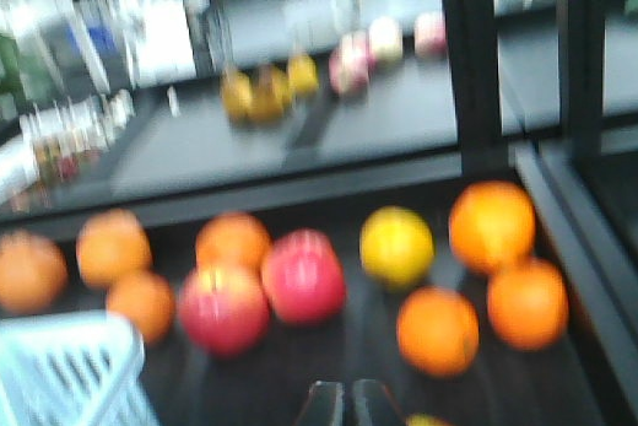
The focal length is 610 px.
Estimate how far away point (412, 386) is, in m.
0.57
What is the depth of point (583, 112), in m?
0.75
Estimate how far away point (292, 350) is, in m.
0.65
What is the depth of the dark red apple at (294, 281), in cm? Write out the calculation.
Actual span ≈ 8.3 cm
Edge pixels: (266, 293), (339, 264)
Apparent span = √((339 − 266)² + (293 − 264)²) = 79 px
Distance = focal length × actual span ÷ apparent span = 610 × 8.3 ÷ 79 = 64.1 cm
